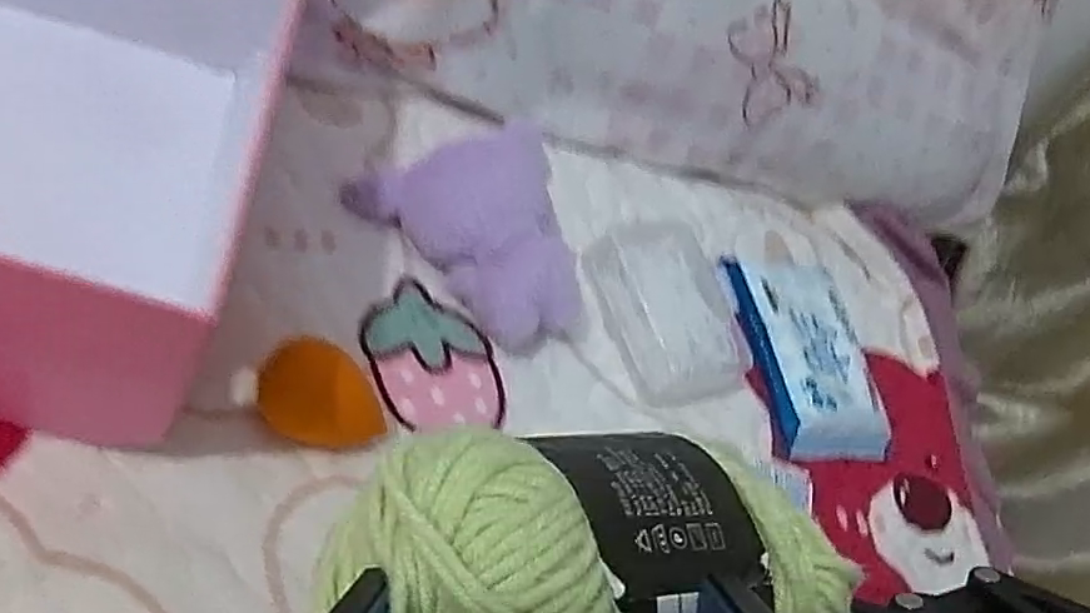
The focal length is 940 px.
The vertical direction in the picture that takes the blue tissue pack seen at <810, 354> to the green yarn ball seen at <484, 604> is down.
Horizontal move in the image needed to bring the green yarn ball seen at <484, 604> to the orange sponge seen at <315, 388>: left.
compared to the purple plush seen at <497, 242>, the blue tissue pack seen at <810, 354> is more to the right in this shot.
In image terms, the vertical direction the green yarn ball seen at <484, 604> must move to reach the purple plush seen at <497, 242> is up.
